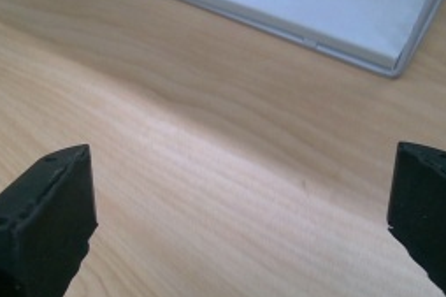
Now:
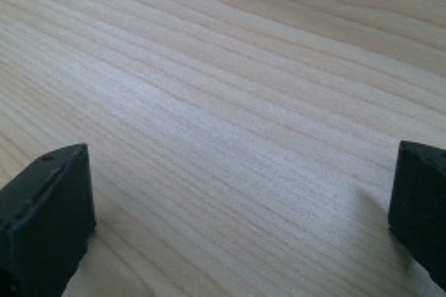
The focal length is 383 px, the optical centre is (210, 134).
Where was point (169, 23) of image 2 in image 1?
[259, 202]
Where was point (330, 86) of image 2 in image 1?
[379, 265]
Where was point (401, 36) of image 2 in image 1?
hidden
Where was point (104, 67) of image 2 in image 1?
[214, 238]
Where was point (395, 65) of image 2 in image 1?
hidden
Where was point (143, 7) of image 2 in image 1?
[239, 187]
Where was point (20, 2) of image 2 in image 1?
[152, 177]
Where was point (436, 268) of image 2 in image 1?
on the gripper
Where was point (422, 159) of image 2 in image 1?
on the gripper
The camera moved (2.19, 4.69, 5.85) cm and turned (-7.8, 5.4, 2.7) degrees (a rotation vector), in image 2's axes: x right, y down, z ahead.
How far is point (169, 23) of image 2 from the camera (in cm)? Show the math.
Same point in image 1: (259, 202)
Lens distortion: small
Corrected for the turn = (259, 202) rotated by (7.8, -5.4, -2.7) degrees = (224, 147)
Shift in y = 147 − 23 = 124 px
Pixels from centre = 147 − 134 = 13 px
Depth = (focal length × move down − pixels from centre × move ahead) ÷ shift = (383 × 4.69 − 13 × 5.85) ÷ 124 = (1796.27 − 76.05) ÷ 124 = 1720.22 ÷ 124 = 13.9 cm
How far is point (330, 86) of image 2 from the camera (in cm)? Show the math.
Same point in image 1: (379, 265)
Lens distortion: small
Corrected for the turn = (379, 265) rotated by (7.8, -5.4, -2.7) degrees = (337, 199)
Shift in y = 199 − 86 = 113 px
Pixels from centre = 199 − 134 = 65 px
Depth = (focal length × move down − pixels from centre × move ahead) ÷ shift = (383 × 4.69 − 65 × 5.85) ÷ 113 = (1796.27 − 380.25) ÷ 113 = 1416.02 ÷ 113 = 12.5 cm
